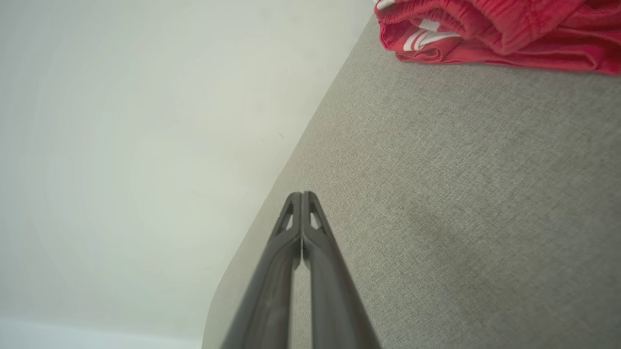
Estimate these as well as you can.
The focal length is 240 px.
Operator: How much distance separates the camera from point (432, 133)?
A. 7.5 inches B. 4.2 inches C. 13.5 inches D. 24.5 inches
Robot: A
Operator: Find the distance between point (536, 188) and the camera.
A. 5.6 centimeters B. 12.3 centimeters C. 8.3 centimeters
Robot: B
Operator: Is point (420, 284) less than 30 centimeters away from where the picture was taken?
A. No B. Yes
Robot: B
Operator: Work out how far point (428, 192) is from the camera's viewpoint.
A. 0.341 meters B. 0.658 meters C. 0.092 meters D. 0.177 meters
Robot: D
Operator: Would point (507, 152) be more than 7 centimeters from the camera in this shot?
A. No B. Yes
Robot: B
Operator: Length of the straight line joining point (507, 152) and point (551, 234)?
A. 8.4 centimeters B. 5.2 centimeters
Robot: B
